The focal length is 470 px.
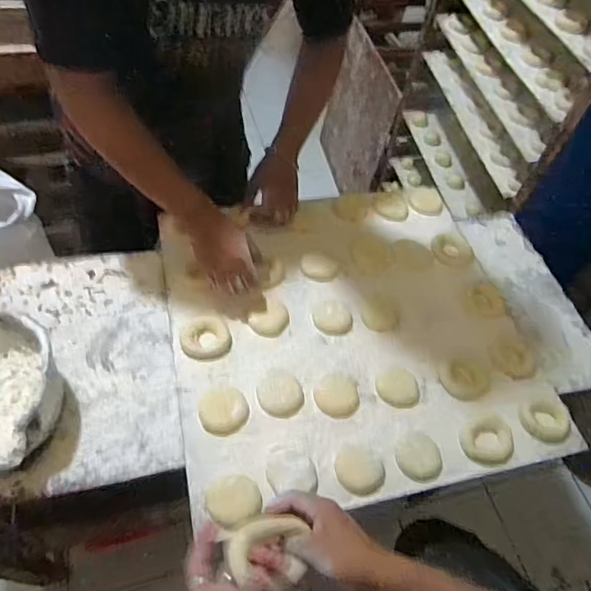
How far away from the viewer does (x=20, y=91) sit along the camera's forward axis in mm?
1318

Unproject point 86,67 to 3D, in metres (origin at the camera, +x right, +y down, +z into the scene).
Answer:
(-0.265, -0.287, 0.602)

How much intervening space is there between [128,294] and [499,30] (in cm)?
102.5

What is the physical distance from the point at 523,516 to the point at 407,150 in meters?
1.20

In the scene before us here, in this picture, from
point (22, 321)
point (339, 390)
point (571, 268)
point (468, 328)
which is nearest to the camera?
point (22, 321)

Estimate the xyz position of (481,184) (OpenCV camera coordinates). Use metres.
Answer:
(0.548, -0.324, 1.405)

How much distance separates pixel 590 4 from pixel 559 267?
82.0 centimetres

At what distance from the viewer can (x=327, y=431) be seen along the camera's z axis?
668 millimetres

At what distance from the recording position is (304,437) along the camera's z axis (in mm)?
655

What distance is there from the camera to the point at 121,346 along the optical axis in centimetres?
72.0

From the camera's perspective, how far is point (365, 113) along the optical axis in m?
1.85

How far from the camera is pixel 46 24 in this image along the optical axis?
56.9 centimetres

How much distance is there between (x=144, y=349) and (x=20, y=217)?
32.35 inches

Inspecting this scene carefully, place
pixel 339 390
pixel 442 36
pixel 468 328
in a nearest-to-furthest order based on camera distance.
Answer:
pixel 339 390 < pixel 468 328 < pixel 442 36

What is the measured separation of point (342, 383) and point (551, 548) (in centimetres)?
106.3

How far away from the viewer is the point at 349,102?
1929 mm

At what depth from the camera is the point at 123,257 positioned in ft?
2.68

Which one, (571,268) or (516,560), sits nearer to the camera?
(516,560)

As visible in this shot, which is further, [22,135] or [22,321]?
[22,135]

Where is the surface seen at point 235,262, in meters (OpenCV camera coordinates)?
(-0.091, -0.049, 0.712)

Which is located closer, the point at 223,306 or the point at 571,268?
the point at 223,306

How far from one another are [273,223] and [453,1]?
0.86 metres

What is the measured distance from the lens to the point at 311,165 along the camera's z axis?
2.32 metres
